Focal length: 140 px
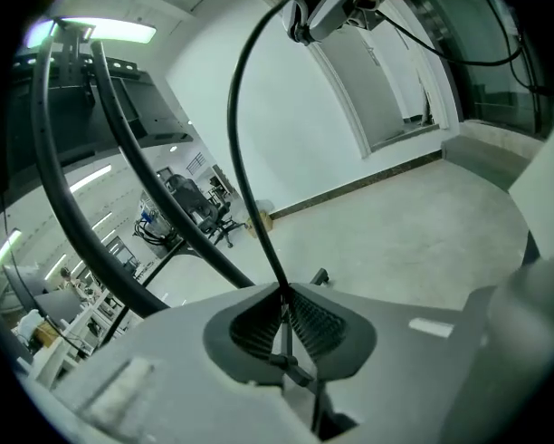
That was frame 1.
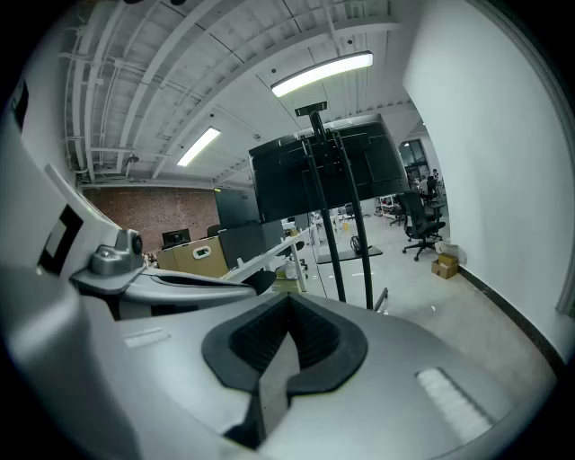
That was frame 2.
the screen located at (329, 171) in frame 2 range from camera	830 millimetres
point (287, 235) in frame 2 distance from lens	1528 millimetres
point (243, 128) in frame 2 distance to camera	2023 millimetres
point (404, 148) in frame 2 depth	2881 millimetres
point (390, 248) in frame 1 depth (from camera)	582 millimetres
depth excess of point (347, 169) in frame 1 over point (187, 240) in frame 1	820 millimetres
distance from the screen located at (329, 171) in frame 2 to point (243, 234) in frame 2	702 millimetres
